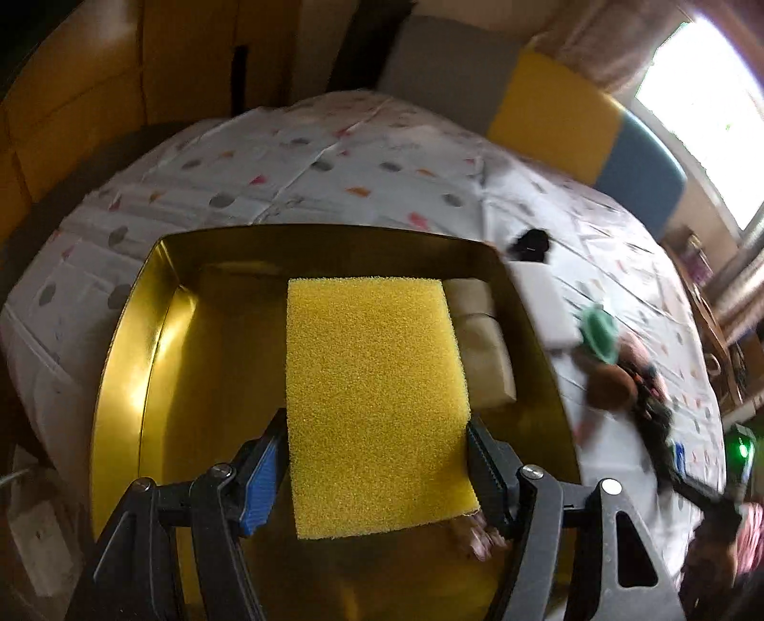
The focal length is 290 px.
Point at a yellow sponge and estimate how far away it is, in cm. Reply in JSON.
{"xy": [373, 401], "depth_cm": 10.5}
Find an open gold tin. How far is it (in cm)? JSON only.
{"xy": [143, 383], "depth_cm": 15.6}
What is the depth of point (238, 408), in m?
0.172
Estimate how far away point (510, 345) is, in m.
0.208
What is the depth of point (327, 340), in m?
0.113
